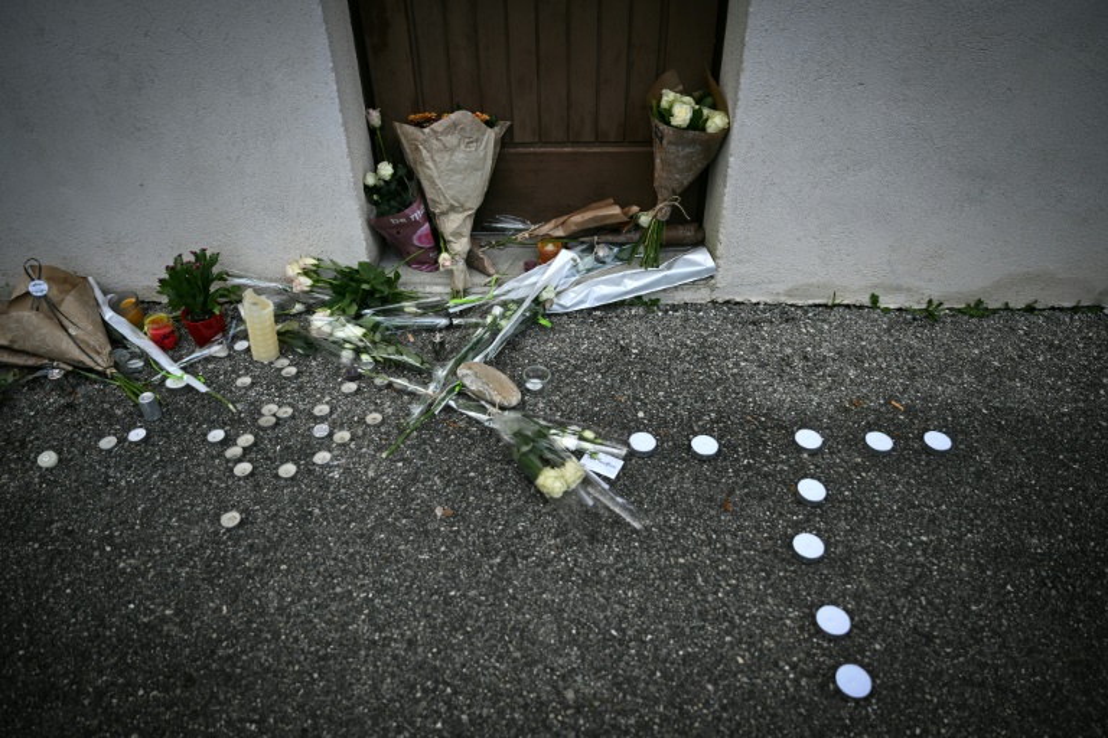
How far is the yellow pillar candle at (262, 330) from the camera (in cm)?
326.6
